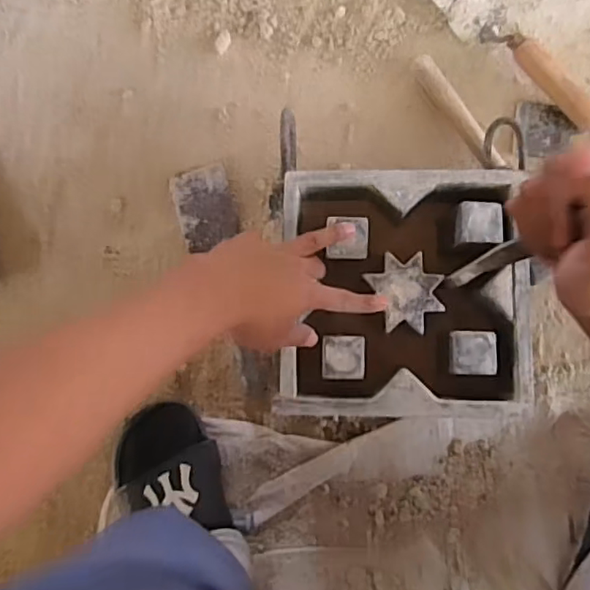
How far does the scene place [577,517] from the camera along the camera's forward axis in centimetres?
64.0

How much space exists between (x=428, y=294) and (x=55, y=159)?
19.21 inches

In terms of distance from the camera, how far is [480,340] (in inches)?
20.66

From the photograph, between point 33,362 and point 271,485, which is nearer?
point 33,362

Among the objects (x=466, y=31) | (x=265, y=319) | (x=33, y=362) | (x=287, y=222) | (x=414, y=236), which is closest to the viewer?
(x=33, y=362)

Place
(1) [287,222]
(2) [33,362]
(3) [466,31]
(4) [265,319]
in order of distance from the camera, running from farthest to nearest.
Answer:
(3) [466,31], (1) [287,222], (4) [265,319], (2) [33,362]

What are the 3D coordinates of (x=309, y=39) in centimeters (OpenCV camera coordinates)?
(1.8, -31.6, 69.2)

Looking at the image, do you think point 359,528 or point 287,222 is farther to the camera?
point 359,528

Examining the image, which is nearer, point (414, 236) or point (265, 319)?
point (265, 319)

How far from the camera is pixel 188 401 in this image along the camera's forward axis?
68.4 cm

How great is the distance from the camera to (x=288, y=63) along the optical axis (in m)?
0.69

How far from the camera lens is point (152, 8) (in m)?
0.71

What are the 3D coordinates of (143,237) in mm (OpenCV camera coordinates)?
(-182, -71, 701)

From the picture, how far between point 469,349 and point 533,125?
303mm

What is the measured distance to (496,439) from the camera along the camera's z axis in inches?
25.45

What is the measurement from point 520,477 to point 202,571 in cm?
35.7

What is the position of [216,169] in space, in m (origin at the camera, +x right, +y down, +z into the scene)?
(-0.094, -0.152, 0.687)

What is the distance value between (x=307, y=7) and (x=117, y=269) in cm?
39.2

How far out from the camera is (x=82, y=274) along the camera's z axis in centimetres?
70.3

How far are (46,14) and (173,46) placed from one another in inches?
6.81

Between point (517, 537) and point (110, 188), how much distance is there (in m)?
0.62

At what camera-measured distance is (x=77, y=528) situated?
672 millimetres

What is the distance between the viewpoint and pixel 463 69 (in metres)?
0.68
